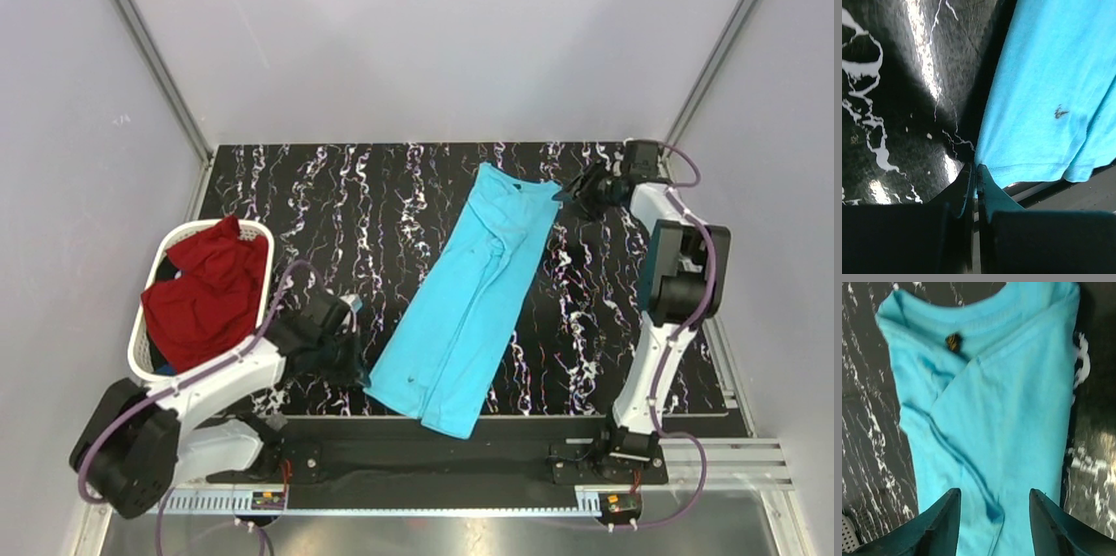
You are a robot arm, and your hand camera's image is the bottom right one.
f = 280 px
Please say distance from gripper finger tip until the turquoise t-shirt at (995, 411).
Options: 3.7 cm | 2.4 cm | 8.5 cm | 5.6 cm
8.5 cm
